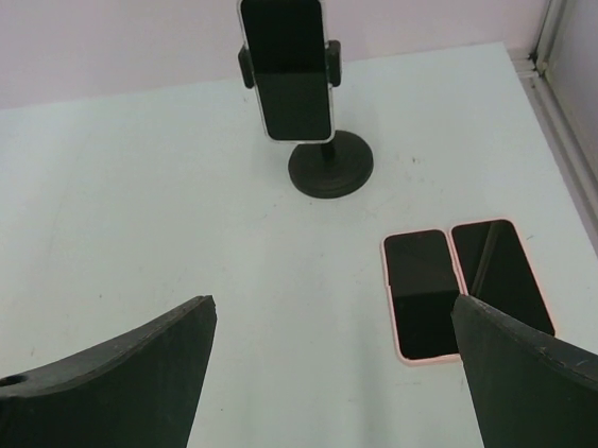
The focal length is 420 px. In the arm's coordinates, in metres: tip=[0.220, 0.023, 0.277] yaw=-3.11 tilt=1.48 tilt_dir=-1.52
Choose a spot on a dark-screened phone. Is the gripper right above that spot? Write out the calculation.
Dark-screened phone: at (288, 66)
Where the gripper would land: (377, 440)
Gap right in the picture ≈ -0.054 m
Gap up in the picture ≈ 0.287 m
Picture right, in the arm's axes = (cos(yaw), sin(yaw)) = (cos(-3.11), sin(-3.11)) = (-1.000, -0.032)
Picture up, in the arm's axes = (-sin(yaw), cos(yaw)) = (0.032, -1.000)
Move = gap right · picture right + gap up · picture up = -0.054 · (-1.000, -0.032) + 0.287 · (0.032, -1.000) = (0.063, -0.285) m
Goal = tip + move = (0.220, 0.023) + (0.063, -0.285) = (0.283, -0.262) m
Length of the move = √(0.063² + (-0.285)²) = 0.292 m
Lined up (within 0.02 m)? 0.292 ≥ 0.02, so no
